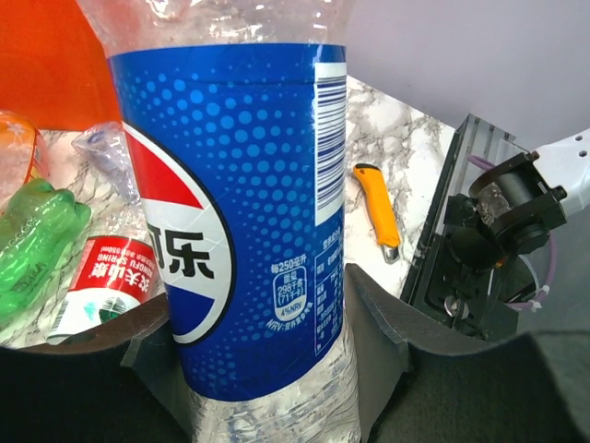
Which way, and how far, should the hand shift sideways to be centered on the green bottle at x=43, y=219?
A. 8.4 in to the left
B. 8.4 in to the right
A
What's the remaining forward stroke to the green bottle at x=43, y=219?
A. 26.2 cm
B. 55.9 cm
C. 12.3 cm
C
